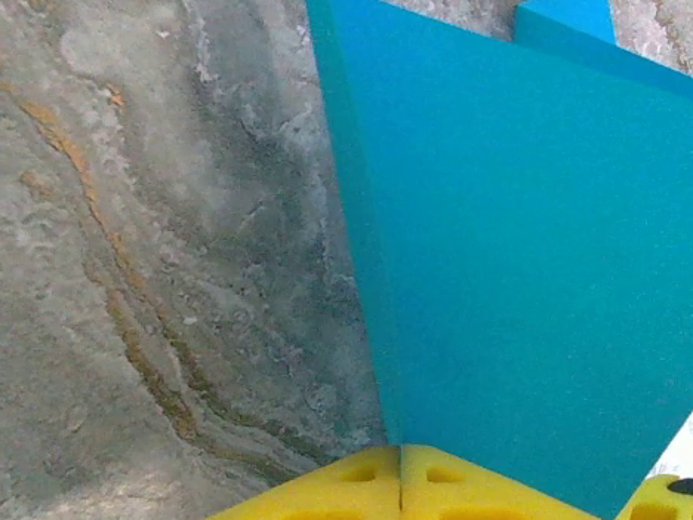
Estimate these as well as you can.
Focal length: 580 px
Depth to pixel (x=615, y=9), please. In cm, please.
14.9 cm
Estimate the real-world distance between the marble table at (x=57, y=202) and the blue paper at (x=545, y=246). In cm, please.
7.3 cm
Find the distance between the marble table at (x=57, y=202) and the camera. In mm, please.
83 mm
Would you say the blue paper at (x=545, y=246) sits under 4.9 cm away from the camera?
No
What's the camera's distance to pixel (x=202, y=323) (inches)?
3.9 in
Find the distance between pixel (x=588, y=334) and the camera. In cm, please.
9.5 cm
